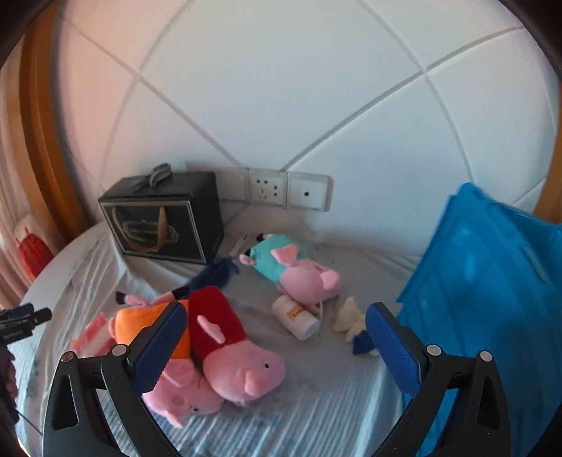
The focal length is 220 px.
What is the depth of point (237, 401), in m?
0.20
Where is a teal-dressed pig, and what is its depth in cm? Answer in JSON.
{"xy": [295, 269], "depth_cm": 34.6}
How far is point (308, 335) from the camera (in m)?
0.31
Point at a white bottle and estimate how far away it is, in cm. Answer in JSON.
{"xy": [297, 316], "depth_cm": 31.9}
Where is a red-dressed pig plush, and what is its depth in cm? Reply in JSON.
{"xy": [235, 352], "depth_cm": 24.2}
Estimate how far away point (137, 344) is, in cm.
6.6
